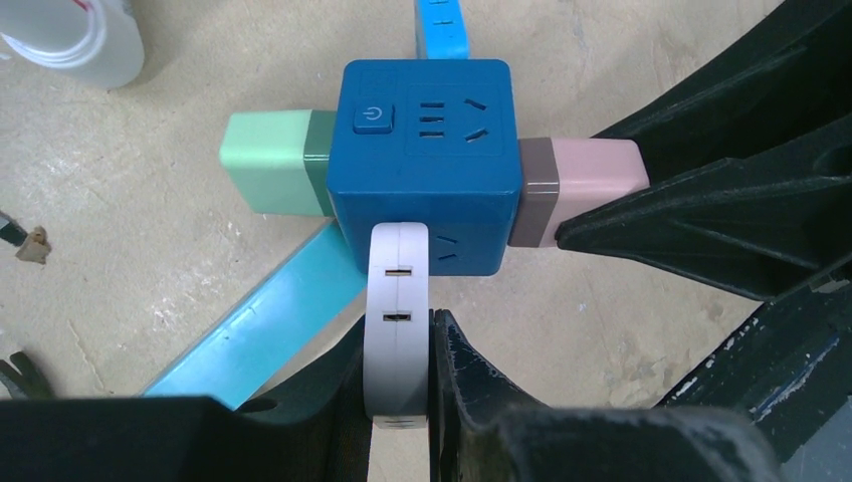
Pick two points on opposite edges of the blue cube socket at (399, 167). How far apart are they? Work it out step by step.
Physical size ≈ 5.8 cm
Edges: (329, 167), (520, 167)
Apparent size = 520 − 329 = 191 px
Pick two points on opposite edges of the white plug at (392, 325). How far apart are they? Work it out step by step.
Physical size ≈ 1.6 cm
Edges: (365, 325), (428, 325)
Apparent size = 428 − 365 = 63 px
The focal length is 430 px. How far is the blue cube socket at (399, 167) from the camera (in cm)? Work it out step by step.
Depth = focal length × physical size ÷ apparent size = 430 × 5.8 ÷ 191 = 13.1 cm
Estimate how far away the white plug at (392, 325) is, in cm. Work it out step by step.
Depth = focal length × physical size ÷ apparent size = 430 × 1.6 ÷ 63 = 10.9 cm
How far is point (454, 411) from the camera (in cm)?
7.4
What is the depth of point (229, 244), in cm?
21.6
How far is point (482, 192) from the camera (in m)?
0.126
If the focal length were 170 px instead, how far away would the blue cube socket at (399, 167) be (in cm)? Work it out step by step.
Depth = focal length × physical size ÷ apparent size = 170 × 5.8 ÷ 191 = 5.2 cm
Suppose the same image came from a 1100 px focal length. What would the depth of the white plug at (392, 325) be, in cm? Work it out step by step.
Depth = focal length × physical size ÷ apparent size = 1100 × 1.6 ÷ 63 = 27.9 cm
